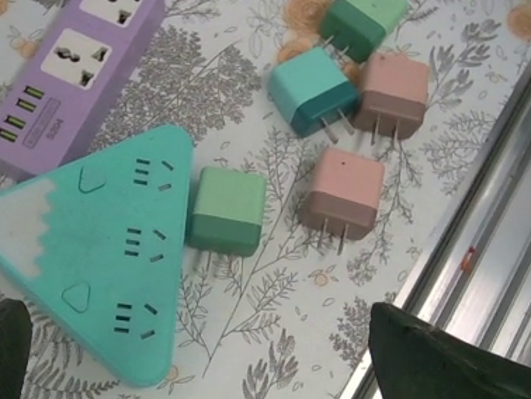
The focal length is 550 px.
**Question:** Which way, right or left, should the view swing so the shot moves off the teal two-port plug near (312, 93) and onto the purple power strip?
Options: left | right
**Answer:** left

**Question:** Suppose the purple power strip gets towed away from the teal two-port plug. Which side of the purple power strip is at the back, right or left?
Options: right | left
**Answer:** right

